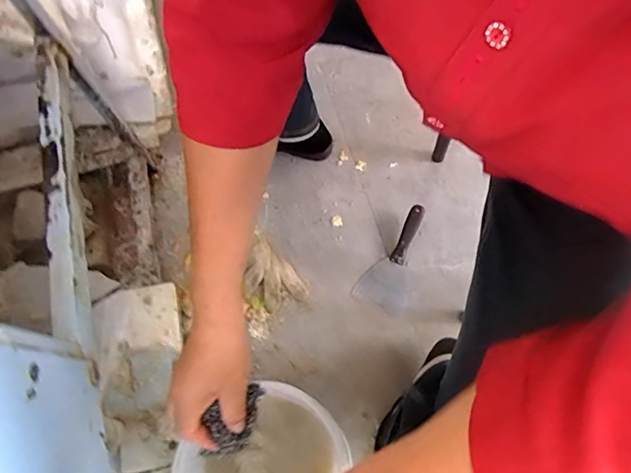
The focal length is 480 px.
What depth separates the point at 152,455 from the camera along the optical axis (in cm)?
73.5

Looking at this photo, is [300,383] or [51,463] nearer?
[51,463]

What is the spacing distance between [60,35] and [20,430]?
0.543 metres

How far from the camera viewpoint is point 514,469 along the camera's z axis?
0.250m

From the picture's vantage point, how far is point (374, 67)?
1.083 meters

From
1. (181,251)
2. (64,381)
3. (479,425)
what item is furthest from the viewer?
(181,251)

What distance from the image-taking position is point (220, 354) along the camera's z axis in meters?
0.406

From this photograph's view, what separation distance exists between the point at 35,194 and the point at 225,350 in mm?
691

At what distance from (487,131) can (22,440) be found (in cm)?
41.4

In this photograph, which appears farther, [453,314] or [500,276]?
[453,314]

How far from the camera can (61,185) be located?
578 mm

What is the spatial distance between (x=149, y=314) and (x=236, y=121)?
0.550m

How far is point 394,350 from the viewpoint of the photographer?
34.55 inches

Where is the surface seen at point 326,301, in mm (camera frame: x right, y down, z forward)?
(21, 123, 905)

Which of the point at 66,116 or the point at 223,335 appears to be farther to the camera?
the point at 66,116

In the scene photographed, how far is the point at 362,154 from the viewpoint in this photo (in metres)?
1.024

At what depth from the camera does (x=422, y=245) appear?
36.76 inches

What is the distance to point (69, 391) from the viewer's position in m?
0.465

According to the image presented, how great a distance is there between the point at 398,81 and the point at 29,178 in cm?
79.7

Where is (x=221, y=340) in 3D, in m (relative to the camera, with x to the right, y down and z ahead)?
(-0.078, 0.087, 0.402)

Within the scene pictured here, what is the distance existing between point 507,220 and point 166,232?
0.719 meters

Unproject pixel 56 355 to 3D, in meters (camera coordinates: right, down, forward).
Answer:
(-0.248, 0.114, 0.460)

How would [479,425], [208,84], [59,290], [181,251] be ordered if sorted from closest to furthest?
[479,425] → [208,84] → [59,290] → [181,251]
